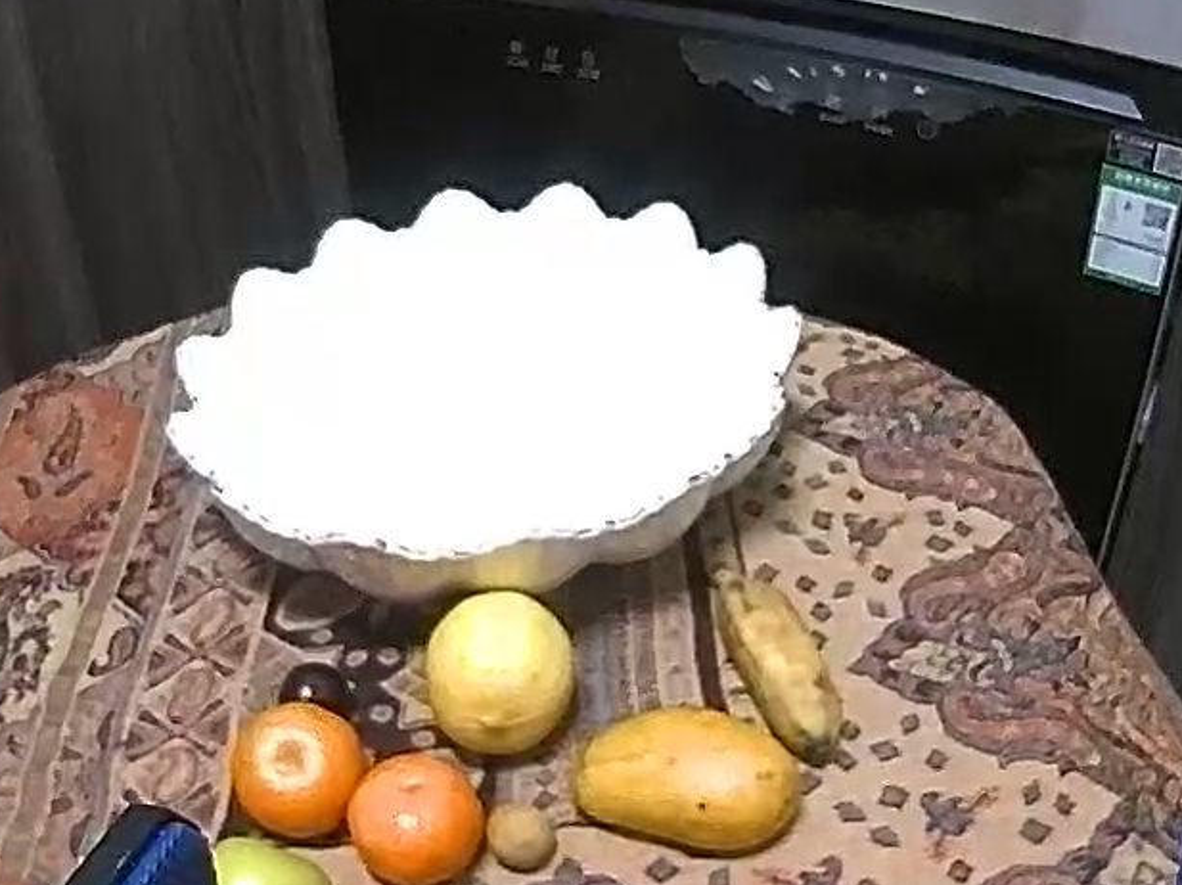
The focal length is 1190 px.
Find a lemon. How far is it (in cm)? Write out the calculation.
Pixel: (499, 667)
Endpoints: (500, 590), (500, 759)
Span in the image = 759 − 590 = 169 px
True span ≈ 6.0 cm
Depth = focal length × true span ÷ span in the image = 1190 × 6.0 ÷ 169 = 42.2 cm
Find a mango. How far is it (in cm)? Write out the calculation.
Pixel: (686, 780)
Endpoints: (581, 748), (799, 807)
Span in the image = √((799 − 581)² + (807 − 748)²) = 226 px
True span ≈ 7.7 cm
Depth = focal length × true span ÷ span in the image = 1190 × 7.7 ÷ 226 = 40.5 cm
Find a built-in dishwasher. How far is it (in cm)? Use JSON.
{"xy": [774, 106], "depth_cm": 64.9}
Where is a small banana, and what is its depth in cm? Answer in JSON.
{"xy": [774, 667], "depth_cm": 42.8}
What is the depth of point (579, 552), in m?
0.435
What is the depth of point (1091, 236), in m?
0.596
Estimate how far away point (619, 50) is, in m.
0.679
